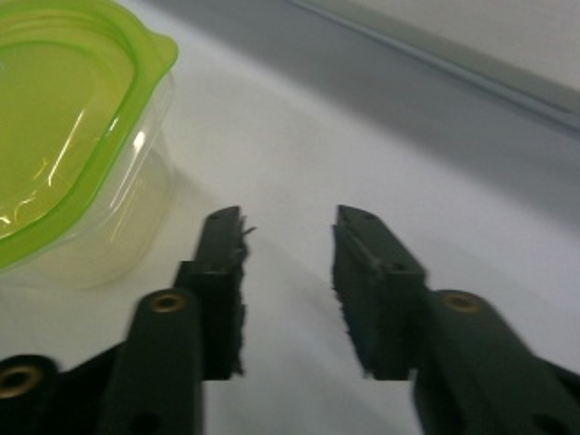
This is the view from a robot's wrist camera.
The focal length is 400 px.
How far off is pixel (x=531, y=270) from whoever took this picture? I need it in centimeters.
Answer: 13.6
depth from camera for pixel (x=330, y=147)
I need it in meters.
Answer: 0.165
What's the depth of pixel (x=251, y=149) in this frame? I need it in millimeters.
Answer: 168
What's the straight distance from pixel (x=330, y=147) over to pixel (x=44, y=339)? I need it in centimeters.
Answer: 13.5
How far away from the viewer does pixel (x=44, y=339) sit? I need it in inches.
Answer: 5.6
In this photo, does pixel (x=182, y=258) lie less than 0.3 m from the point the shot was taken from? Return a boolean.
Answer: true
